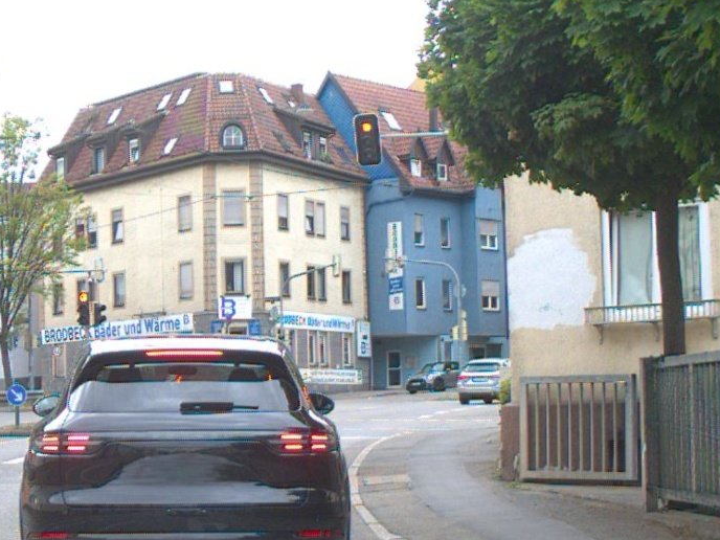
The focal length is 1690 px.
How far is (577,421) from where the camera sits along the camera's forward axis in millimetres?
19225

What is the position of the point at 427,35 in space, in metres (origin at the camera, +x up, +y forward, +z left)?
(1.93, 14.81, -0.57)

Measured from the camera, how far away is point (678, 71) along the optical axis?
984cm

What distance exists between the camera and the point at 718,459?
12975 mm

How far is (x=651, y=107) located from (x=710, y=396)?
330 centimetres

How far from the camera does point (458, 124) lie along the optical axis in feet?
49.6

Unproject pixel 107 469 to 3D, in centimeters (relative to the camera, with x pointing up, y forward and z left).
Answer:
(-104, 919, 139)

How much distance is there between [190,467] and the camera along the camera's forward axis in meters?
9.17

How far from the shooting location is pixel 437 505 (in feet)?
56.2

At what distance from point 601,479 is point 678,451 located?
16.9ft

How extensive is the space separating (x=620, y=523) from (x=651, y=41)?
15.8ft

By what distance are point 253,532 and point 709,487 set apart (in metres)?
5.24

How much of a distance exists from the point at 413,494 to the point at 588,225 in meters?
3.51

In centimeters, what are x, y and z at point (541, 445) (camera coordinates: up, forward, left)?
(-189, 1933, -204)

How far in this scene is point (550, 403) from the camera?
1937cm

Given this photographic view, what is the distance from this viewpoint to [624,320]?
19.0 metres

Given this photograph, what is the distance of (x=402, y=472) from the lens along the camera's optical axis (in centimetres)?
2084

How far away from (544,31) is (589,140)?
2.84 feet
